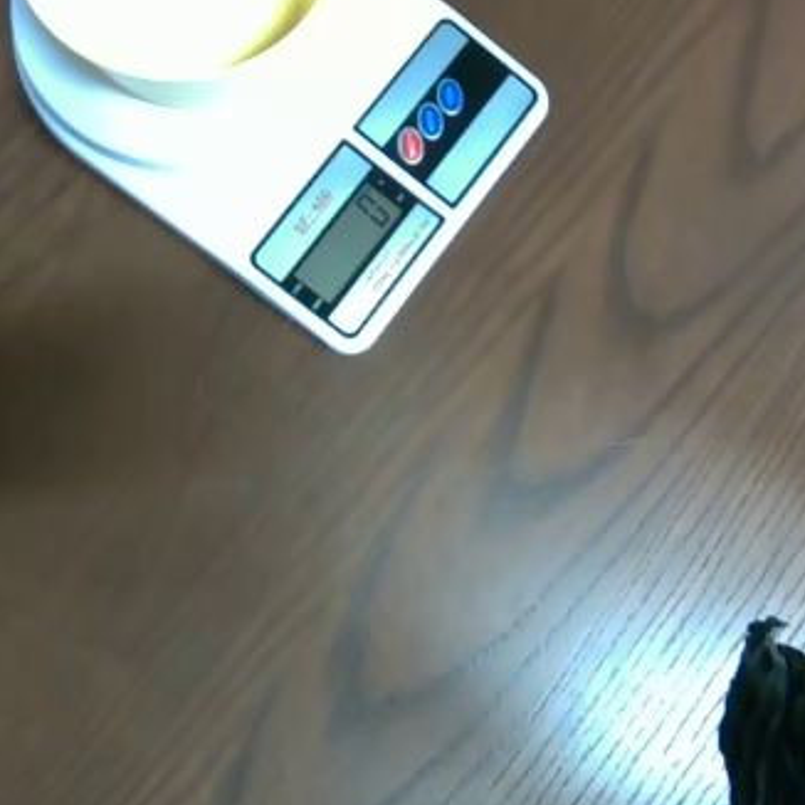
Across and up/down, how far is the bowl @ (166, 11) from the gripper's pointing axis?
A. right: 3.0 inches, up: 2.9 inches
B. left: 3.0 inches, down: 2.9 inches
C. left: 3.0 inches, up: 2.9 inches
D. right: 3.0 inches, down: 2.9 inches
C
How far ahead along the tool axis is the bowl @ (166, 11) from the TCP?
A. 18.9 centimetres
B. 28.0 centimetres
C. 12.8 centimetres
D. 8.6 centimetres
B
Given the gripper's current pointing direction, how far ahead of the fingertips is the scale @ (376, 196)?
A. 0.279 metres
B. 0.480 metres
A
